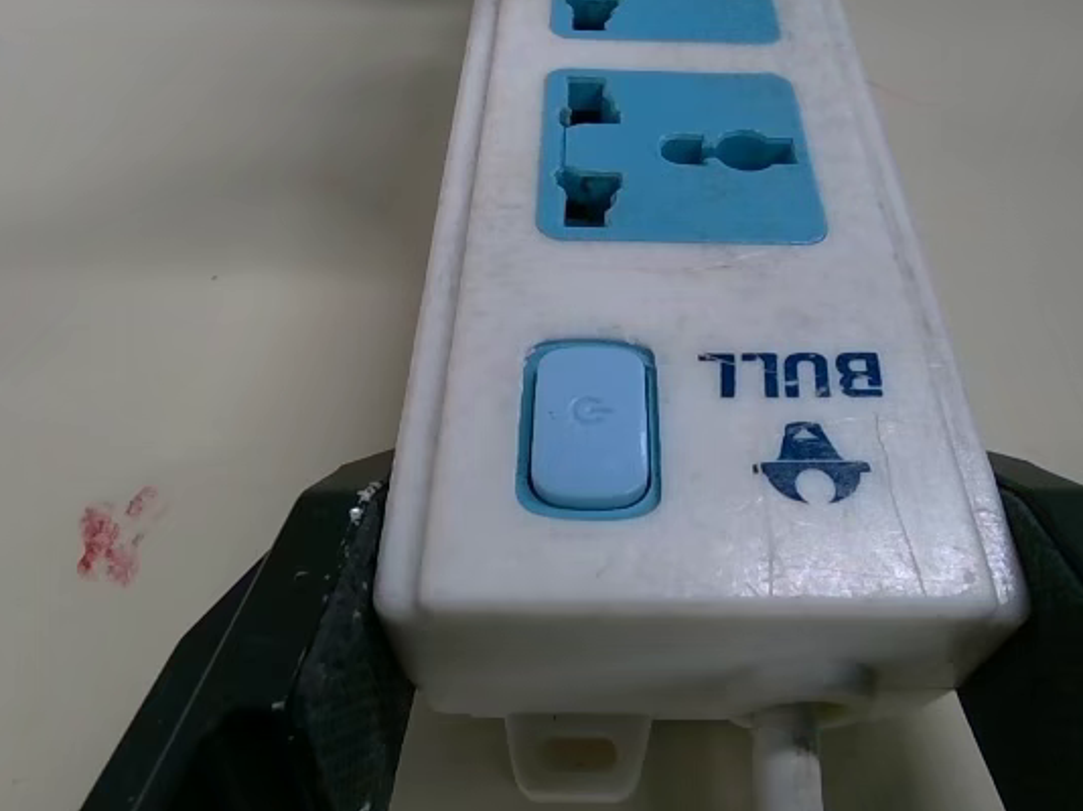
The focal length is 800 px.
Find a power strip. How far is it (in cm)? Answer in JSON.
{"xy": [692, 493], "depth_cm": 7.1}
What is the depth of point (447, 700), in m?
0.078
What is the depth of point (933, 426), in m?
0.076
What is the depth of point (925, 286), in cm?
8.6
